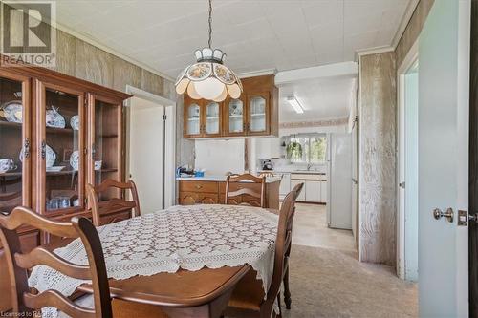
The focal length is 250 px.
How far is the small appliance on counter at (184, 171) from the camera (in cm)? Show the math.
Edges: (176, 172), (194, 172)
Physical size ≈ 27.2 cm
Apparent size = 194 − 176 = 18 px
Depth = focal length × physical size ÷ apparent size = 250 × 27.2 ÷ 18 = 377.8 cm
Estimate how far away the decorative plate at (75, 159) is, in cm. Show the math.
Edges: (75, 150), (74, 170)
Physical size ≈ 17.2 cm
Apparent size = √((75 − 74)² + (170 − 150)²) = 20 px
Depth = focal length × physical size ÷ apparent size = 250 × 17.2 ÷ 20 = 215.0 cm
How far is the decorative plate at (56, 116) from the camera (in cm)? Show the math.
Edges: (53, 105), (53, 127)
Physical size ≈ 17.9 cm
Apparent size = 127 − 105 = 22 px
Depth = focal length × physical size ÷ apparent size = 250 × 17.9 ÷ 22 = 203.4 cm
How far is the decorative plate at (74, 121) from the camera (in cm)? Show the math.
Edges: (74, 115), (75, 130)
Physical size ≈ 12.8 cm
Apparent size = √((75 − 74)² + (130 − 115)²) = 15 px
Depth = focal length × physical size ÷ apparent size = 250 × 12.8 ÷ 15 = 213.3 cm
